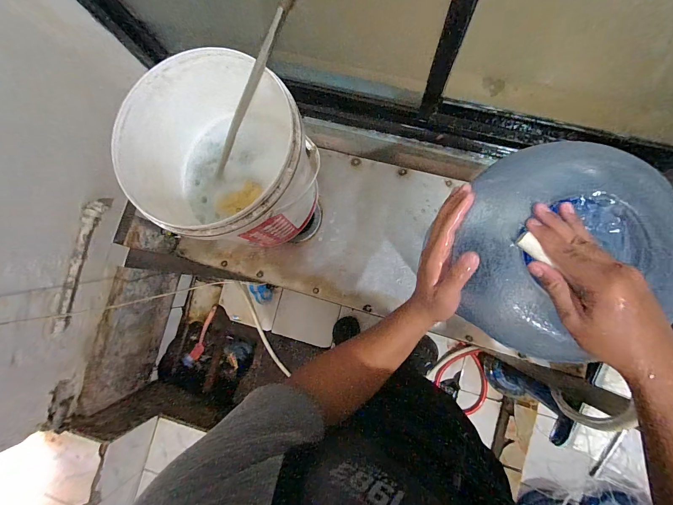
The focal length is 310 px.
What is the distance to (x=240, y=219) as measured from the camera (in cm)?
47.8

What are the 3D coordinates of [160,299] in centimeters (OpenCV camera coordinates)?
(-72.9, 19.5, 128.7)

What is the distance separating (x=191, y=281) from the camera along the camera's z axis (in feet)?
4.761

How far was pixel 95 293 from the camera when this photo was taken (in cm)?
99.0

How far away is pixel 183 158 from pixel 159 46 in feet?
1.036

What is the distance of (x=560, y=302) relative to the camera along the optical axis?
30.9cm

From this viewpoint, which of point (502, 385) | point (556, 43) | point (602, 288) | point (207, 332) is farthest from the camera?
point (207, 332)

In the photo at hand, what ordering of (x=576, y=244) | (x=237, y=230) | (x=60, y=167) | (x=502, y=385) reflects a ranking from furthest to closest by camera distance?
(x=502, y=385) → (x=60, y=167) → (x=237, y=230) → (x=576, y=244)

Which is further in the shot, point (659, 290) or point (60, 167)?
point (60, 167)

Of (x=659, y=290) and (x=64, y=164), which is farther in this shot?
(x=64, y=164)

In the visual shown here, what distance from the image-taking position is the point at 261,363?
4.662ft

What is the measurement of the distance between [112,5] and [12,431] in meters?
1.128

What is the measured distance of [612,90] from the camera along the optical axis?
2.515 feet

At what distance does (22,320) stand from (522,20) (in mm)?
1551

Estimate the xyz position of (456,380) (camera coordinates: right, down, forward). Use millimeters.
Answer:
(521, 558, 1353)

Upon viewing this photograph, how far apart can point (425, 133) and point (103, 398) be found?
4.478 feet

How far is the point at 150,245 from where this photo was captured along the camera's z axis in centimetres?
115.0

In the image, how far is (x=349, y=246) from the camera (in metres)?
0.760

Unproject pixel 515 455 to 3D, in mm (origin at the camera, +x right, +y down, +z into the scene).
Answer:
(709, 806, 1230)

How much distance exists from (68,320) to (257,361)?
28.64 inches

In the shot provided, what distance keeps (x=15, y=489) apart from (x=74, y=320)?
0.530 metres

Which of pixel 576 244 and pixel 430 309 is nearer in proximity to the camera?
pixel 576 244

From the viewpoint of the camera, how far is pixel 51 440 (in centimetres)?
98.2
